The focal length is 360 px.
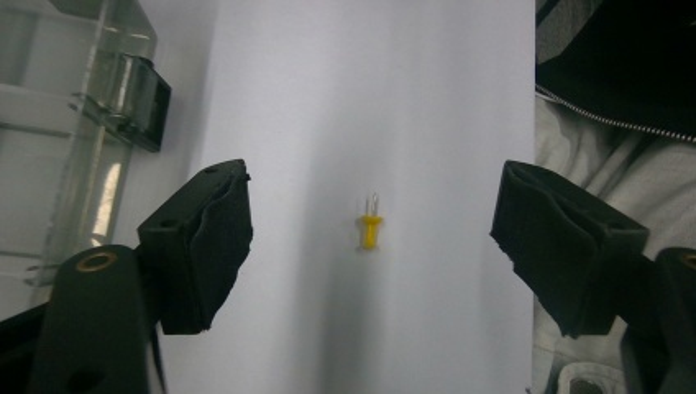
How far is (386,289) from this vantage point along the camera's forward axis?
14.9 centimetres

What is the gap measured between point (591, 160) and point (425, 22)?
0.167 m

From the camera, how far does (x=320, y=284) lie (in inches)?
5.72

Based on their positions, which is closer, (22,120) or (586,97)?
(22,120)

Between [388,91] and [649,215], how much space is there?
167 mm

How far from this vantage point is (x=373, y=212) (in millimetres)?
153

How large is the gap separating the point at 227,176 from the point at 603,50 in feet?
1.082

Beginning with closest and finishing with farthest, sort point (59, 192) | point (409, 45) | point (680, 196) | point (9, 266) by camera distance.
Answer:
point (59, 192) < point (9, 266) < point (409, 45) < point (680, 196)

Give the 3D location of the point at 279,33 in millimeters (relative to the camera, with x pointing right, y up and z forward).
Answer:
(-31, 73, 159)

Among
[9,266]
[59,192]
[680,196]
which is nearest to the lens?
[59,192]

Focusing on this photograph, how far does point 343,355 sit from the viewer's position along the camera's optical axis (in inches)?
5.61

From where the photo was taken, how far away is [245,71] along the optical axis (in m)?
0.154

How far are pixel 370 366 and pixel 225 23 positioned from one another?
0.158 meters

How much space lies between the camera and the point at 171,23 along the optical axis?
15.2cm

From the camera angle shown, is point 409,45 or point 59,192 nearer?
point 59,192

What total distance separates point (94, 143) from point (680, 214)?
27.4cm

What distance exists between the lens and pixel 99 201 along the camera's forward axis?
0.135m

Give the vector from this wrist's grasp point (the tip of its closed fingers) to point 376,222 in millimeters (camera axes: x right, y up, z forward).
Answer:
(2, -8, 35)

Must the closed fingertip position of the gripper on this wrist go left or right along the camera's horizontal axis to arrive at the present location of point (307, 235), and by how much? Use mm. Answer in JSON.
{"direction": "left", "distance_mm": 27}

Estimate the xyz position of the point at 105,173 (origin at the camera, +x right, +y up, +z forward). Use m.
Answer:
(-0.093, 0.009, 0.136)

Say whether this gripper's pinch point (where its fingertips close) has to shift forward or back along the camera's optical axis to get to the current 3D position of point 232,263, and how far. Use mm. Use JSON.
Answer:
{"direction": "back", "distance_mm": 22}

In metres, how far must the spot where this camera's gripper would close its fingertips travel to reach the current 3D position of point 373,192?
0.043

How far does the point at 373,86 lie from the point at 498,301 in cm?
11.1

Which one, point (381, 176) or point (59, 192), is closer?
point (59, 192)

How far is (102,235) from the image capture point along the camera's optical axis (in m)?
0.134

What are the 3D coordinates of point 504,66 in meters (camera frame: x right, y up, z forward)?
(0.078, 0.065, 0.177)

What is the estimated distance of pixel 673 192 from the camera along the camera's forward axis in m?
0.199
